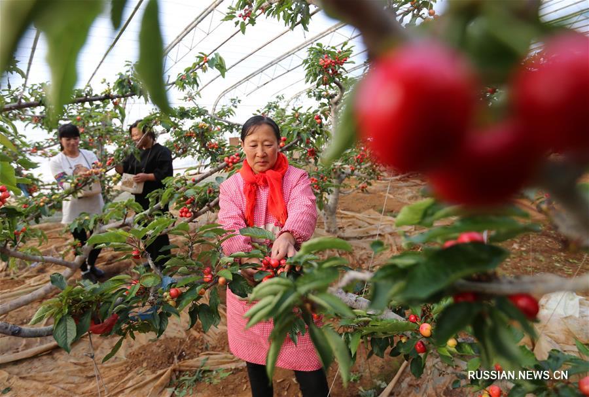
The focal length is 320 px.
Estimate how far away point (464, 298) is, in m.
0.342
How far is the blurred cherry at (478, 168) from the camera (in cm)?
19.0
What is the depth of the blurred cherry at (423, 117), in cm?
17.8
